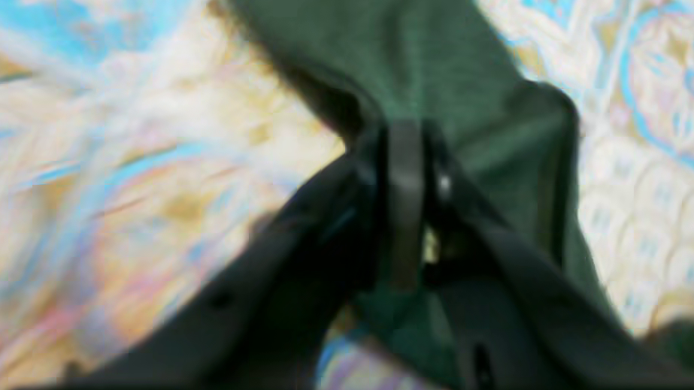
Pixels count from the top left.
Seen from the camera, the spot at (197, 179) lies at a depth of 16 centimetres.
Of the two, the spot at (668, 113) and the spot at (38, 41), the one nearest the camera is the spot at (38, 41).
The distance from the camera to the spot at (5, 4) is 16 centimetres.
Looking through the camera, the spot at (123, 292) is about 16 centimetres away.
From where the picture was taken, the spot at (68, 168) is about 16 centimetres away.
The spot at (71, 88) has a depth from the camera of 16 centimetres.
